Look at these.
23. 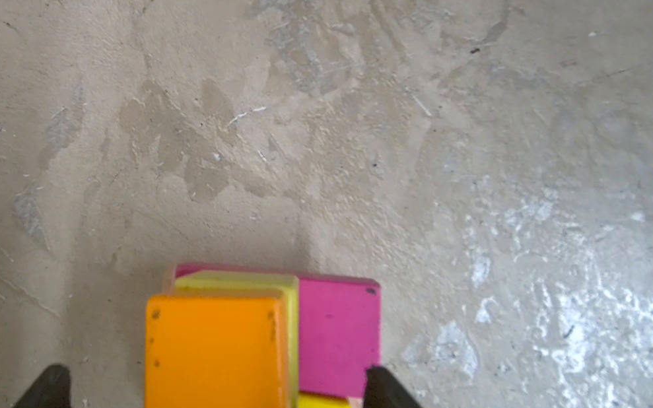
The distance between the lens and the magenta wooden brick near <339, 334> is 14 centimeters.
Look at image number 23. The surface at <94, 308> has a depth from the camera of 18 centimeters.
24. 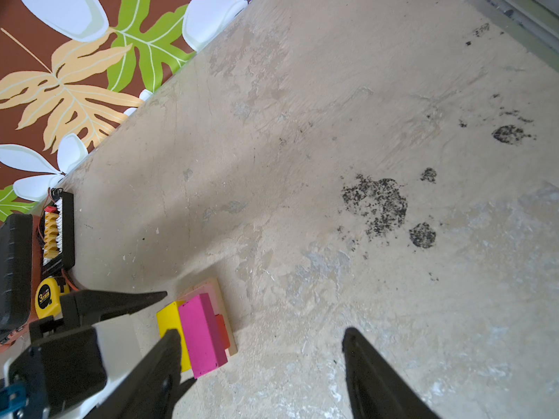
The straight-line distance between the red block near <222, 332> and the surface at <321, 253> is 12 centimeters.
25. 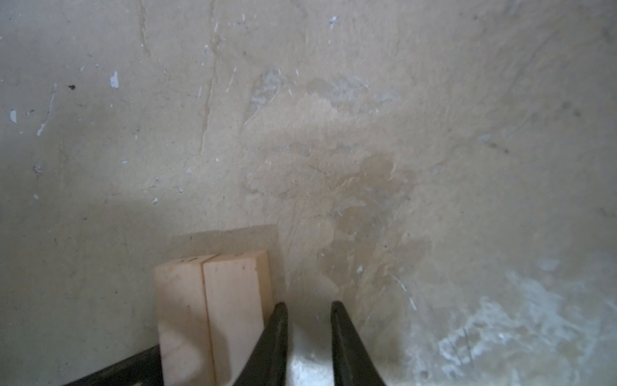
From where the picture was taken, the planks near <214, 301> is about 9 centimeters away.
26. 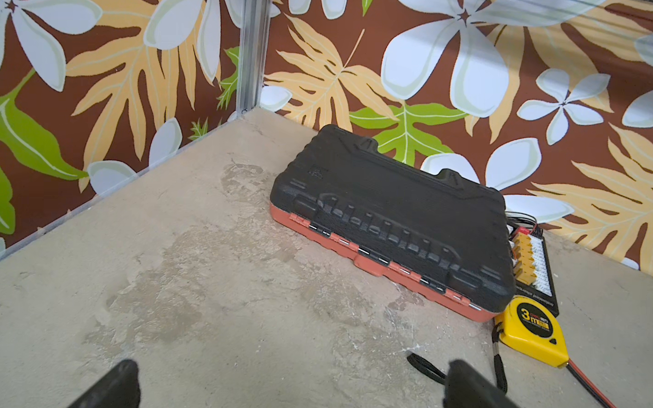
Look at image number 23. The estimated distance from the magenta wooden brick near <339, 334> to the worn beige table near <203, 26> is 13 centimeters.
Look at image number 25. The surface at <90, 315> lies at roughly 12 centimeters from the camera.
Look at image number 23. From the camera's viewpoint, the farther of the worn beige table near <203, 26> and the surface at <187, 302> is the worn beige table near <203, 26>.
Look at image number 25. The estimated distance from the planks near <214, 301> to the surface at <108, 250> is 7 centimeters.
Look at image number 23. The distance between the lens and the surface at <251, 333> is 9 centimeters.
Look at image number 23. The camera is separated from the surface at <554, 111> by 19 centimeters.
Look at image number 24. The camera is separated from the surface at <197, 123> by 33 centimeters.
